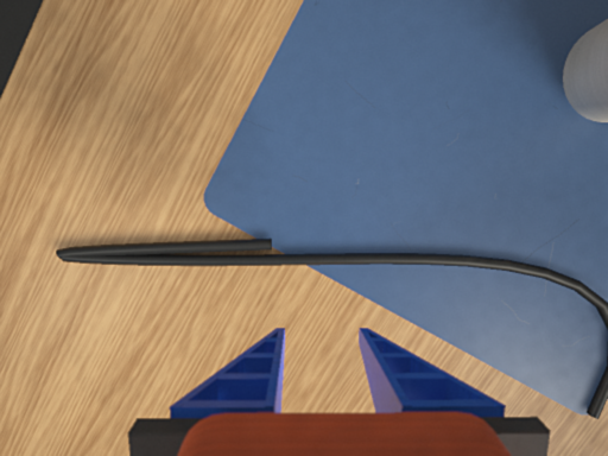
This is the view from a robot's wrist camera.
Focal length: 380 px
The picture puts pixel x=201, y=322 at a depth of 23.3cm.
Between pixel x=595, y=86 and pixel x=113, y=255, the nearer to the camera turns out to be pixel x=595, y=86.
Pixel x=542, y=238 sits 22.4cm from the camera.
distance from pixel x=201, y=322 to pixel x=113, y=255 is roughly 6.5cm
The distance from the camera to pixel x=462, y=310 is 23.1cm.
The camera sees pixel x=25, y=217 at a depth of 22.2cm.
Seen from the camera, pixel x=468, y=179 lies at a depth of 21.9cm.
